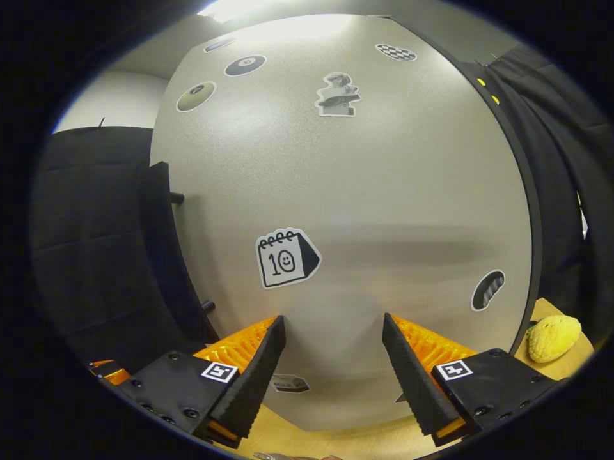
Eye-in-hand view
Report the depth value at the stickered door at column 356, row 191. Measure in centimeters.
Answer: 14.1 cm.
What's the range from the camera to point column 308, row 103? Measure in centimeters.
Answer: 14.2 cm.
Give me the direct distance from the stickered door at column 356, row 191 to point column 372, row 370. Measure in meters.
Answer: 0.189 m.
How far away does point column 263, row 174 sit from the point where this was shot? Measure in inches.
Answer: 5.8 in.
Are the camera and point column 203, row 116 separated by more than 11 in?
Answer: No.
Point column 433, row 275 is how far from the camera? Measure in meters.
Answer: 0.138 m.
